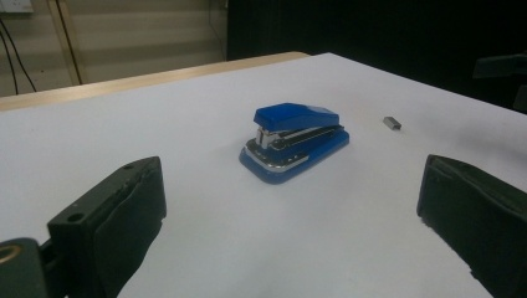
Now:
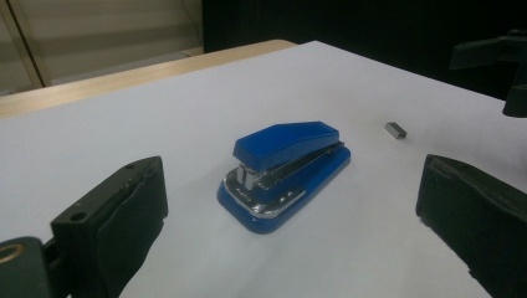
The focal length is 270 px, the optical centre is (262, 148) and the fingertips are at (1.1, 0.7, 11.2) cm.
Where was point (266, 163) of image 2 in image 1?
[278, 126]
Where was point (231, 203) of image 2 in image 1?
[250, 161]
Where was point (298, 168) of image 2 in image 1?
[304, 139]
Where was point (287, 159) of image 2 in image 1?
[295, 128]
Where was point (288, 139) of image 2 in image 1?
[297, 111]
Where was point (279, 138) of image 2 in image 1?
[289, 109]
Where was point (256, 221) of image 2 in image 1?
[269, 174]
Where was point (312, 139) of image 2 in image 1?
[317, 116]
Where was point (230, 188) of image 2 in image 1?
[250, 149]
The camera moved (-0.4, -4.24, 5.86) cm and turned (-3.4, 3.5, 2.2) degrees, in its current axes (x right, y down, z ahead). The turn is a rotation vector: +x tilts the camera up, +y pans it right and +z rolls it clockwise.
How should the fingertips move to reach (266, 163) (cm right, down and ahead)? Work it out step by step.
In image 1: (278, 126)
Lens distortion: small
With the camera's turn undone = (278, 126) rotated by (3.4, -3.5, -2.2) degrees = (260, 110)
Shift in y = 110 - 163 = -53 px
Pixels from centre = 110 - 148 = -38 px
Depth = (focal length * move down - pixels from centre * move ahead) / shift = (270 * (-4.24) - (-38) * 5.86) / (-53) = (-1144.8 - (-222.68)) / (-53) = -922.12 / (-53) = 17.4 cm
Right of the camera = (x - centre x) * depth / focal length = (266 - 262) * 17.4 / 270 = 0.3 cm
Down from the camera = (y - centre y) * depth / focal length = (163 - 148) * 17.4 / 270 = 1.0 cm
Offset = (right, down, depth) - fingertips = (0.3, 1.0, 17.4) - (1.1, 0.7, 11.2) = (-0.8, 0.3, 6.2) cm
Between the fingers? no
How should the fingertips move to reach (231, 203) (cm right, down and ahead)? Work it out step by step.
In image 1: (250, 161)
Lens distortion: small
With the camera's turn undone = (250, 161) rotated by (3.4, -3.5, -2.2) degrees = (234, 146)
Shift in y = 146 - 203 = -57 px
Pixels from centre = 146 - 148 = -2 px
Depth = (focal length * move down - pixels from centre * move ahead) / shift = (270 * (-4.24) - (-2) * 5.86) / (-57) = (-1144.8 - (-11.72)) / (-57) = -1133.08 / (-57) = 19.9 cm
Right of the camera = (x - centre x) * depth / focal length = (231 - 262) * 19.9 / 270 = -2.3 cm
Down from the camera = (y - centre y) * depth / focal length = (203 - 148) * 19.9 / 270 = 4.1 cm
Offset = (right, down, depth) - fingertips = (-2.3, 4.1, 19.9) - (1.1, 0.7, 11.2) = (-3.4, 3.4, 8.7) cm
Between the fingers? no
